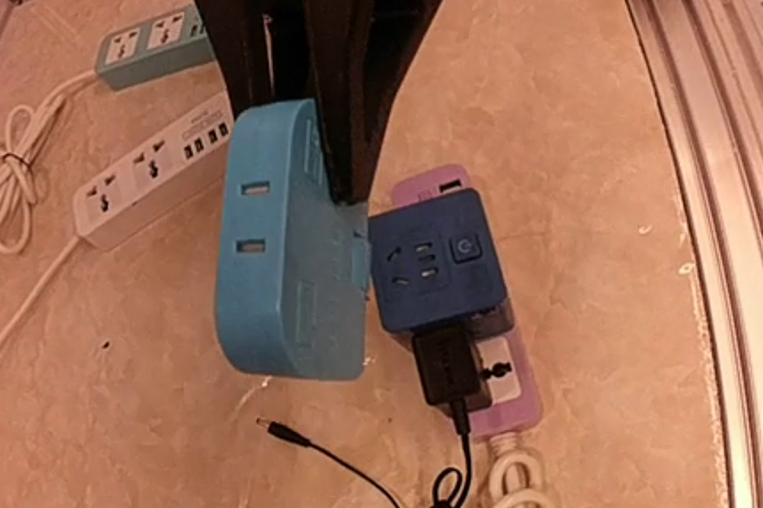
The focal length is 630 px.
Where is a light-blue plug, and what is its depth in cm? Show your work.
Location: (292, 275)
Opposite edges: (287, 375), (303, 101)
Apparent span = √((303 − 287)² + (375 − 101)²) = 274 px
Real span ≈ 5.9 cm
Distance = focal length × real span ÷ apparent span = 630 × 5.9 ÷ 274 = 13.6 cm
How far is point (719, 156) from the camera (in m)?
0.354
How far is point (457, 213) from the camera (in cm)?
29.0
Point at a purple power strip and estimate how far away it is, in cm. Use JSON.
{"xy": [517, 409], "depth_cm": 31.0}
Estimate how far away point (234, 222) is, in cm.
12.9
